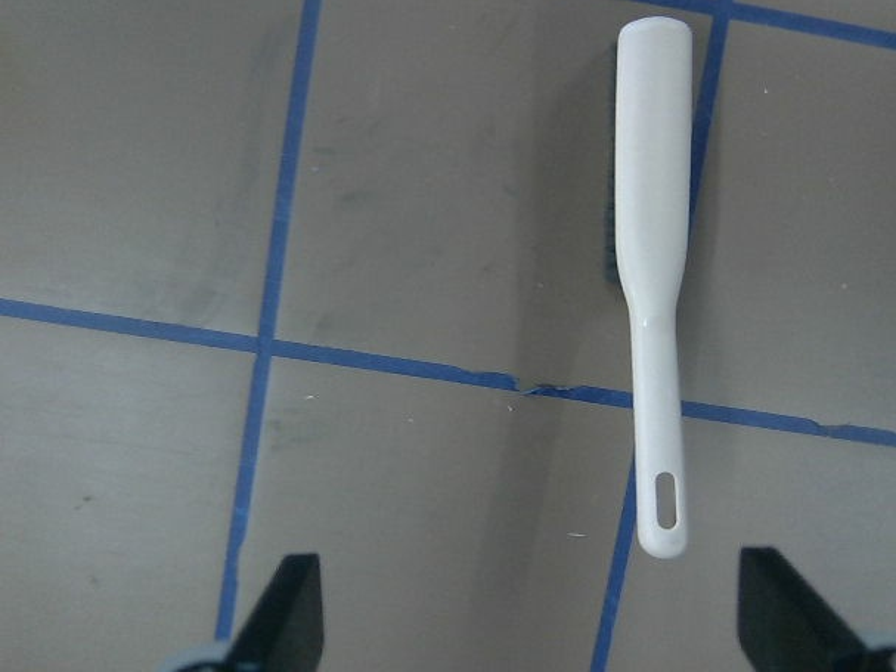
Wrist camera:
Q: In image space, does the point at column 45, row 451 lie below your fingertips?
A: No.
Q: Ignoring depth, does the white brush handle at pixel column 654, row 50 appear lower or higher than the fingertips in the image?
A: In the image, the white brush handle at pixel column 654, row 50 appears higher than the fingertips.
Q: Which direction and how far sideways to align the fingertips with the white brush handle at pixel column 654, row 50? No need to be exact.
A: Probably 8 centimeters right.
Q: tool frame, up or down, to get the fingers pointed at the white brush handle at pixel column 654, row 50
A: Shift up.
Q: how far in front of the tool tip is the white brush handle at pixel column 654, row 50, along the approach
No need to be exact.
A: Close to 20 centimeters.
